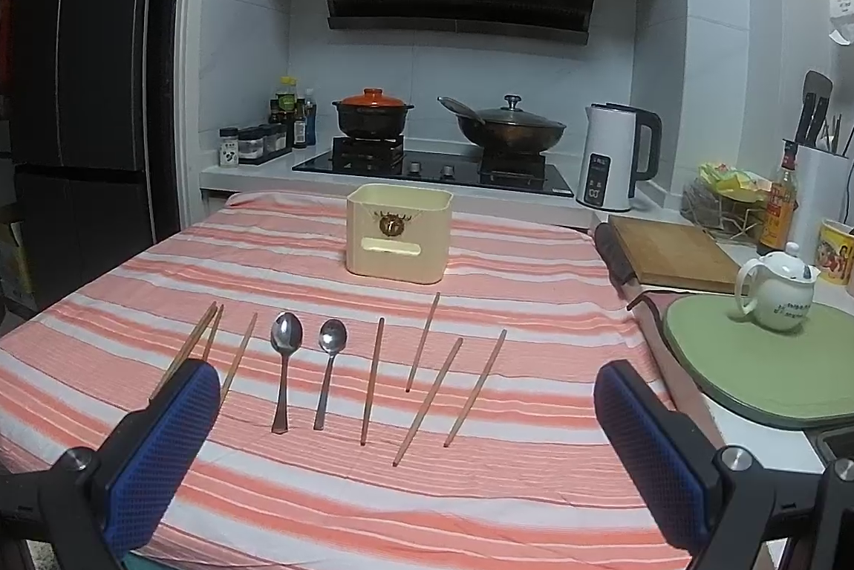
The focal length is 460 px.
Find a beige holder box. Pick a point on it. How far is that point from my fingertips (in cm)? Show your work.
Where the fingertips would meet: pixel (409, 351), depth ≈ 12.9 cm
Beige holder box: pixel (398, 230), depth ≈ 71.6 cm
Ahead = object depth − fingertip depth = 71.6 − 12.9 = 58.7 cm
Right of the fingertips ≈ -1.3 cm
Down from the fingertips ≈ -3.0 cm
Distance = √(ahead² + right² + down²) = √(58.7² + (-1.3)² + (-3.0)²) = 58.8 cm
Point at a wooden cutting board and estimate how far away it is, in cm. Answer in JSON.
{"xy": [679, 256], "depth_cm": 67.2}
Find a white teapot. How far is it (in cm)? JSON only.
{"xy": [777, 283], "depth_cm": 42.4}
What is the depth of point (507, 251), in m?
0.88
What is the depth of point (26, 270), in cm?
151.3
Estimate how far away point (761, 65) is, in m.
0.82
